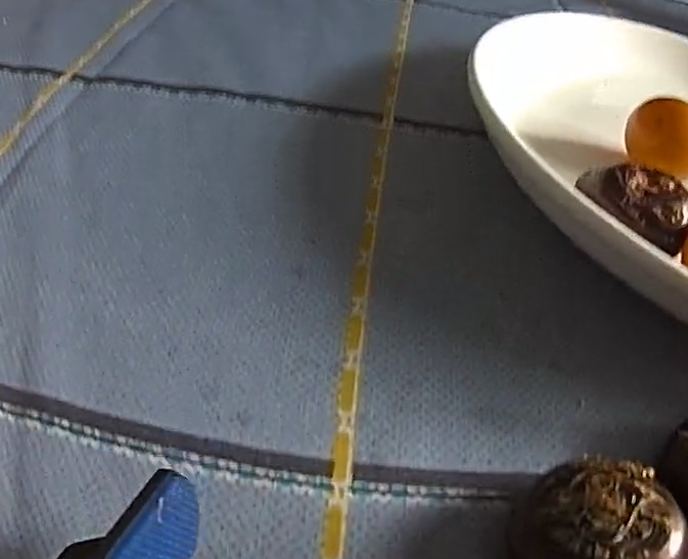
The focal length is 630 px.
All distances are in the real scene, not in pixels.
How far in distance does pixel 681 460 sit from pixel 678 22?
46.2 cm

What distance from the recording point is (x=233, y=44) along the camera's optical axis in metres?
0.310

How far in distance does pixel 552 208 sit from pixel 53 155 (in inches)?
7.44

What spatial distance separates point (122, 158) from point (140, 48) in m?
0.101

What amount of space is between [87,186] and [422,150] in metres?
0.134

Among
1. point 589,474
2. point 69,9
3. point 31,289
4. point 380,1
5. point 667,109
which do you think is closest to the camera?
point 589,474

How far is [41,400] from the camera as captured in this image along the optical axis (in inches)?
6.14

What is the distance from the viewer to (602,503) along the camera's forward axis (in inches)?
4.80

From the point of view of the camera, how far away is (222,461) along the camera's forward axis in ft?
0.489

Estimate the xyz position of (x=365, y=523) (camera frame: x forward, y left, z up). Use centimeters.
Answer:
(14.0, -0.4, -5.7)

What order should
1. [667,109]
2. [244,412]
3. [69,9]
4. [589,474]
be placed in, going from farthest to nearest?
[69,9]
[667,109]
[244,412]
[589,474]

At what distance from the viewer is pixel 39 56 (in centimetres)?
28.7

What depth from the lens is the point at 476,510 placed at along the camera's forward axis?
0.472 ft

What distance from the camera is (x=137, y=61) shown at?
0.950 ft

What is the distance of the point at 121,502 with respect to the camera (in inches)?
5.44

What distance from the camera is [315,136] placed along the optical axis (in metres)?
0.253

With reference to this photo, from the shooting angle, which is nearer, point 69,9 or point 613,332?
point 613,332

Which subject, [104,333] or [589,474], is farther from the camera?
[104,333]

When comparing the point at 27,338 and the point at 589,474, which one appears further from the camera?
the point at 27,338

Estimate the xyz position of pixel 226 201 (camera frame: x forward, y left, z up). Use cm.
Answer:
(22.0, 4.2, 2.7)

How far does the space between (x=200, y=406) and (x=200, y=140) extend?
0.123m

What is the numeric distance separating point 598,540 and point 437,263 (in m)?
0.111

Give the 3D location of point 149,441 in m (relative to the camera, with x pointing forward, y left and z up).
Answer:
(0.151, 0.050, -0.040)
